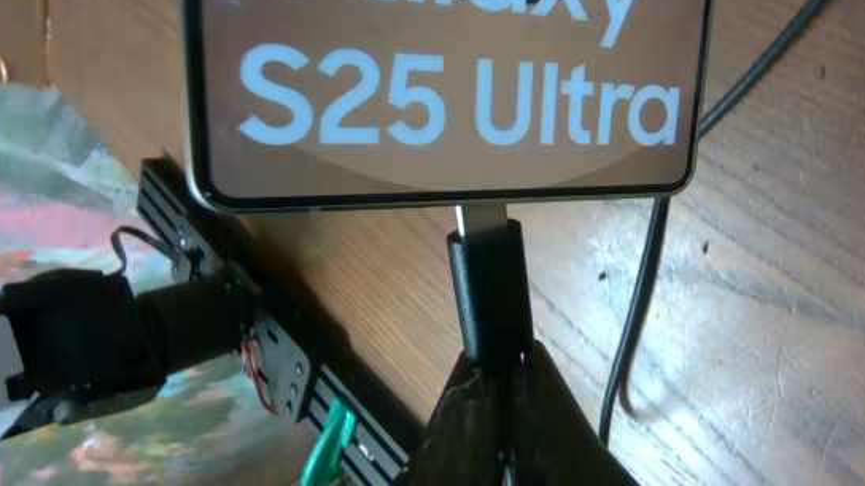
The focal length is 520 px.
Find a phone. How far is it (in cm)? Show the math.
Position in the image: (447, 57)
Edges: (186, 63), (705, 63)
Apparent size = 705 - 186 = 519 px
Actual size ≈ 7.5 cm
Distance = focal length · actual size / apparent size = 520 · 7.5 / 519 = 7.5 cm
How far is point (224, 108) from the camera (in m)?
0.06
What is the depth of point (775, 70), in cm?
19.2
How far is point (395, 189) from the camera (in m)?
0.07
